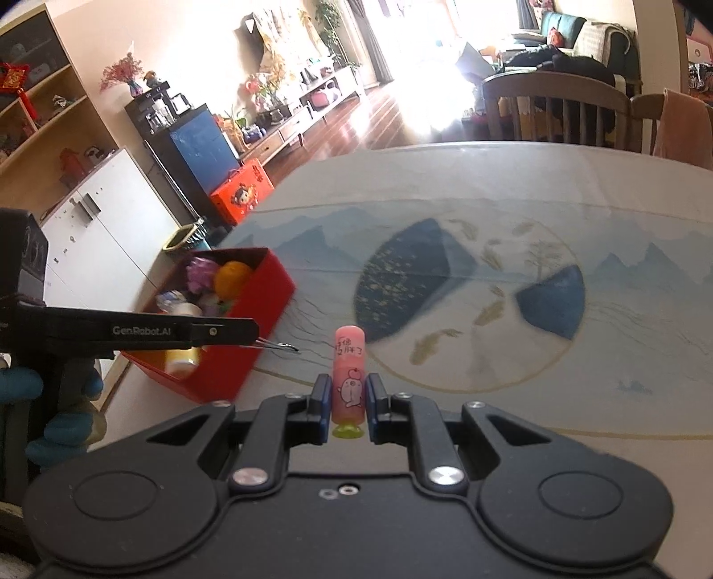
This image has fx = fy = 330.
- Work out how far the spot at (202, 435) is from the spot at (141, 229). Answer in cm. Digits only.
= 205.1
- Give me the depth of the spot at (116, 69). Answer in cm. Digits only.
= 134.5
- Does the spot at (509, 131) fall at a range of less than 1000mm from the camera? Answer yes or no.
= No.
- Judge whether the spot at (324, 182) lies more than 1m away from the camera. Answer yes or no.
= No.
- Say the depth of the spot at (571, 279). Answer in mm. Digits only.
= 268
